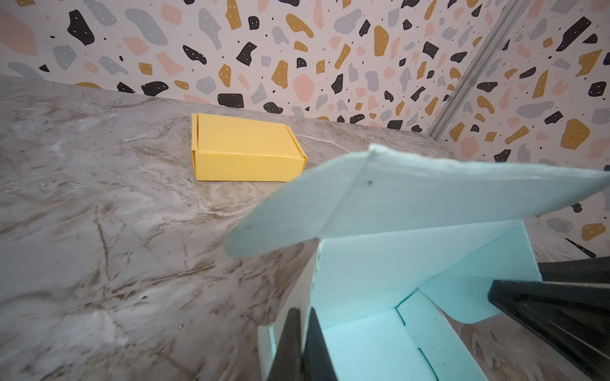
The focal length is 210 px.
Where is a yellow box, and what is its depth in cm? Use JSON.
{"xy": [242, 150], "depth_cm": 28.5}
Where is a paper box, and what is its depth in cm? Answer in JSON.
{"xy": [397, 192], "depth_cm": 6.4}
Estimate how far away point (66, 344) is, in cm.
14.5
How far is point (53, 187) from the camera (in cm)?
22.6
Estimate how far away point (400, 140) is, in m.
0.604
